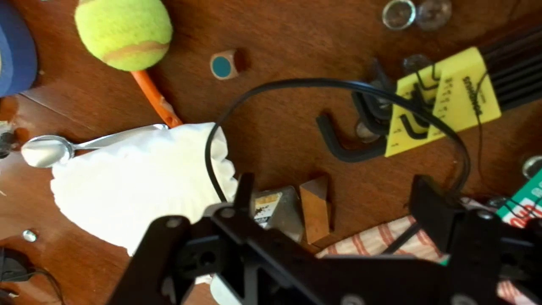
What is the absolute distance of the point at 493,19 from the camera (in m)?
0.188

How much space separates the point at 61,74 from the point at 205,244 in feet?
0.996

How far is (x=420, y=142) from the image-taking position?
216 millimetres

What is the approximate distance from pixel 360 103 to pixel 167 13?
0.525 ft

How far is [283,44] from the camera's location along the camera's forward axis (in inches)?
9.20

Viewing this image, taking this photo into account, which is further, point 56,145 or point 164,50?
point 56,145

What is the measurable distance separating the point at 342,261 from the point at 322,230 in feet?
0.607

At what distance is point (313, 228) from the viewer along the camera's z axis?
27.6 centimetres

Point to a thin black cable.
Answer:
[297, 82]

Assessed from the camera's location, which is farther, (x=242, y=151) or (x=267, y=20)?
(x=242, y=151)

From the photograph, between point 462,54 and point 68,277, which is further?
point 68,277

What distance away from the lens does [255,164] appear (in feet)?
0.957

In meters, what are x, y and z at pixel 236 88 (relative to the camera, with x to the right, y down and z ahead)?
(-0.031, -0.055, 0.262)

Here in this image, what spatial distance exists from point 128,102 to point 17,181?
0.265m

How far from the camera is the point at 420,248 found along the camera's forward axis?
263mm

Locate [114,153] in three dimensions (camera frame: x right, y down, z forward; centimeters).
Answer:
(-11.9, 0.0, 23.2)

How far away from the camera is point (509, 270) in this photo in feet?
0.370

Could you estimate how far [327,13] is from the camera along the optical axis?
21.5 centimetres
